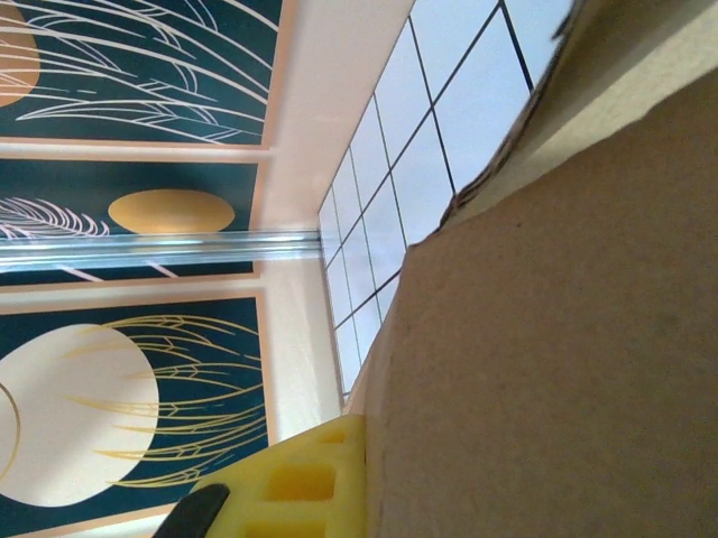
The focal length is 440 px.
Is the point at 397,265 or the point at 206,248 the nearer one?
the point at 397,265

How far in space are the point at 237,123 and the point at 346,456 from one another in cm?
49.1

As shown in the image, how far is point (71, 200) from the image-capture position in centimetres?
59.3

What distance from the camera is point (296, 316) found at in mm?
794

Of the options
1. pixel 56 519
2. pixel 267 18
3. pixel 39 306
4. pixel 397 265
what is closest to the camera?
pixel 267 18

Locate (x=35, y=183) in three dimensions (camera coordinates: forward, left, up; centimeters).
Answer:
(54.4, 40.1, 11.2)

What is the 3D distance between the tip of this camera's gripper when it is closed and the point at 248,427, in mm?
681

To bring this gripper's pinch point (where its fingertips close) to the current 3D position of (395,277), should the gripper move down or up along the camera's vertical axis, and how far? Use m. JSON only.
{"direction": "up", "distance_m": 0.031}

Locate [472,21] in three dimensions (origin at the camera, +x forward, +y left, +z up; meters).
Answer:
(0.303, -0.079, 0.174)

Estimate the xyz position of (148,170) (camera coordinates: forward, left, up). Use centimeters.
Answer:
(56.0, 26.7, 13.1)

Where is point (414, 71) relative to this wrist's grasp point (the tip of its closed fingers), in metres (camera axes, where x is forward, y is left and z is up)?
(0.294, -0.047, 0.212)

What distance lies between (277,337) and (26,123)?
464mm

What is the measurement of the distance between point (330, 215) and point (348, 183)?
10.4 cm

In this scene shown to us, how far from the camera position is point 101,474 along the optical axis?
638mm

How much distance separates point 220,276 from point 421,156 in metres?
0.504

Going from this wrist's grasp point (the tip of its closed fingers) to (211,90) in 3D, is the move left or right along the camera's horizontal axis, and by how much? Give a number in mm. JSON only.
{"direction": "left", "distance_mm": 151}

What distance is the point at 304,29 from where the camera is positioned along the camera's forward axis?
39.1 cm

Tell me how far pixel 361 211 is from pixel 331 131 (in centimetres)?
10.4

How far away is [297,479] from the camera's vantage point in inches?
2.79

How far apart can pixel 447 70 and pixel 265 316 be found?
1.802 ft

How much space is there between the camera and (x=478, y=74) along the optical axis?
11.80 inches

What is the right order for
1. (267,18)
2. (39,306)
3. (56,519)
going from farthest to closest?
(39,306)
(56,519)
(267,18)

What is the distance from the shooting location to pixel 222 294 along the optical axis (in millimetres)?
770

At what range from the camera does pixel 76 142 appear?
0.486 meters

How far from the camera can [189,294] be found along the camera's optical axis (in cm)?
75.4

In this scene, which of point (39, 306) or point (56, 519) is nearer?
point (56, 519)

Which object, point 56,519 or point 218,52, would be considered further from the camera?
point 56,519
